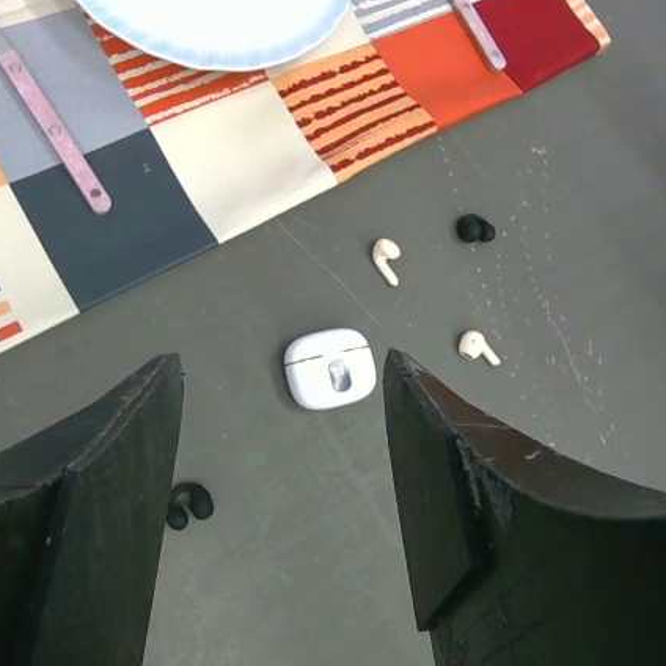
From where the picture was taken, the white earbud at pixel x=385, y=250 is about 401 mm away.
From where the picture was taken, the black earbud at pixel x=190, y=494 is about 334 mm away.
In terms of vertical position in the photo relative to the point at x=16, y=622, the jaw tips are further up.
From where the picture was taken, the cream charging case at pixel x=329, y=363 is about 358 mm away.
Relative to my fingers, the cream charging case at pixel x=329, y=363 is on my right.
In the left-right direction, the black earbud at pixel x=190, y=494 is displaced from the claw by 48 mm to the left.
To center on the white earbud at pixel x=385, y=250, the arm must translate right.
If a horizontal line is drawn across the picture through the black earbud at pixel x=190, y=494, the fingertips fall above it.
